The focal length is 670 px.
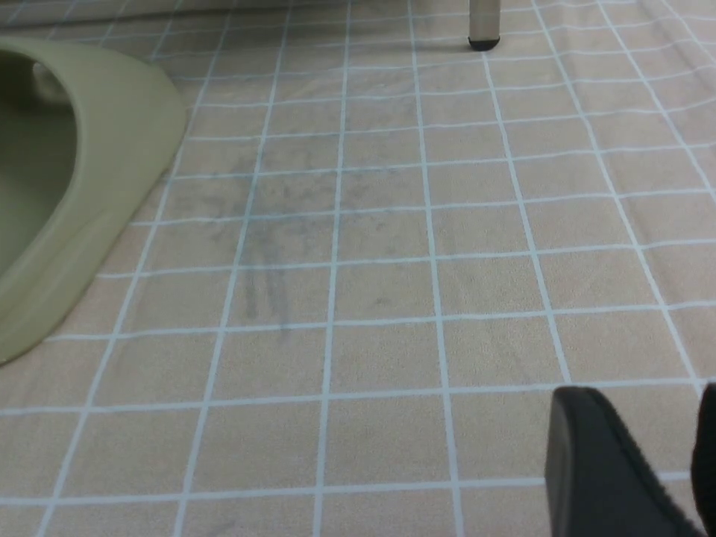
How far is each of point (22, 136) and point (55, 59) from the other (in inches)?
3.61

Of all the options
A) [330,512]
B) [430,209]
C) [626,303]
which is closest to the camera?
[330,512]

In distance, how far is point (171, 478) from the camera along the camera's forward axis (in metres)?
0.259

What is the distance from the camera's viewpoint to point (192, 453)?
0.266m

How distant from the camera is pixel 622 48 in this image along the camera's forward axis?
1.524 feet

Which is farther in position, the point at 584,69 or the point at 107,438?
the point at 584,69

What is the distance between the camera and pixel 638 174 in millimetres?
362

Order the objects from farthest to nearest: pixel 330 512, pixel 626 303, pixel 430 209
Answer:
1. pixel 430 209
2. pixel 626 303
3. pixel 330 512

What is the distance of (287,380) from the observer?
0.287 meters

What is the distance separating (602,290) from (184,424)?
7.47 inches

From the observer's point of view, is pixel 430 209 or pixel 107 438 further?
pixel 430 209

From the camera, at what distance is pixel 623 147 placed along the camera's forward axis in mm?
383

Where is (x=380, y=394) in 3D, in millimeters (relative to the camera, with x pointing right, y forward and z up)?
(9, 275, -51)

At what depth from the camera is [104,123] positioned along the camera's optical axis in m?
0.340

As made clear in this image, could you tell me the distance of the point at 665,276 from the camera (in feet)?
0.997

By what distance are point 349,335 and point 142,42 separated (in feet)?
1.284

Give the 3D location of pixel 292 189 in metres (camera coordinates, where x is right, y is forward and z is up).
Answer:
(-0.037, 0.391, 0.045)

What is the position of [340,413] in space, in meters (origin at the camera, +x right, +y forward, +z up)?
(-0.007, 0.271, -0.058)

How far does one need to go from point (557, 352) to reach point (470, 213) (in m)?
0.101

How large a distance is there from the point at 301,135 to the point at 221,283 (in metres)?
0.137

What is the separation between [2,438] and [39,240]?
3.34 inches

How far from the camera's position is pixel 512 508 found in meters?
0.231

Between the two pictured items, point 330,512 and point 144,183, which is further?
point 144,183
